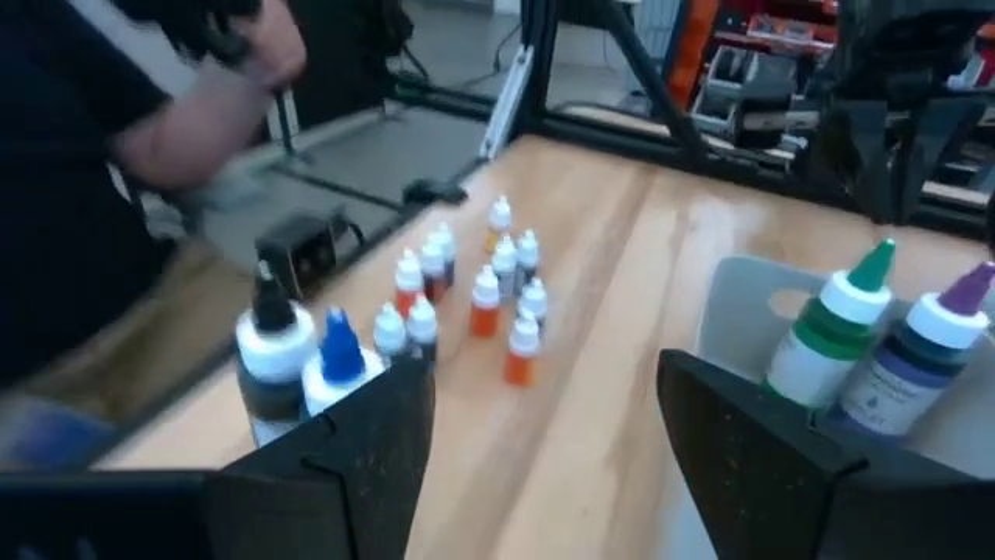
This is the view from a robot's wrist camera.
Tell me whether the jaws would still fall short of the black-tipped bottle seen at (274, 327) once pushed 14 cm along their axis. Yes or no?
=> no
Which way, and how far, should the hand shift sideways to be centered on the black-tipped bottle seen at (274, 327)?
=> 9.2 cm to the left
hand lined up w/ the blue-tipped bottle seen at (344, 366) to within 3.9 cm? Yes or no?
=> no
What's the approach distance from the fingertips to the blue-tipped bottle seen at (344, 366)?
=> roughly 4.9 cm
